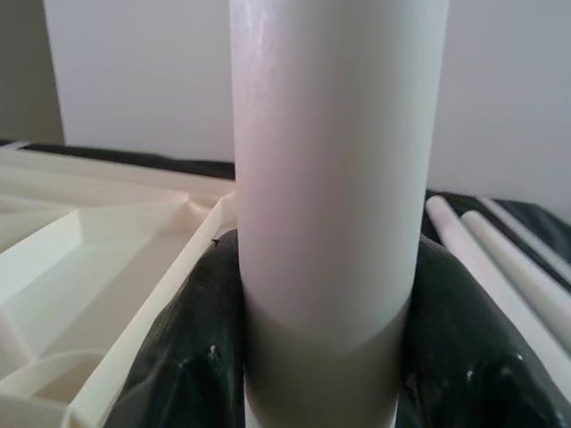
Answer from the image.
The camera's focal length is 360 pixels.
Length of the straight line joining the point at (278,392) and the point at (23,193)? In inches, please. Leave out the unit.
12.6
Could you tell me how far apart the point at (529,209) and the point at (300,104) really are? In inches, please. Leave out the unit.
21.7
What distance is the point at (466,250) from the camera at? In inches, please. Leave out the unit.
11.9
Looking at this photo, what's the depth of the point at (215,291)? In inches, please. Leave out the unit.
2.5
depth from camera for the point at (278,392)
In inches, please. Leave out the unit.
2.7
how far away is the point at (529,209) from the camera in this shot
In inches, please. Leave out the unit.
19.4
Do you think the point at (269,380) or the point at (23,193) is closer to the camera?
point at (269,380)
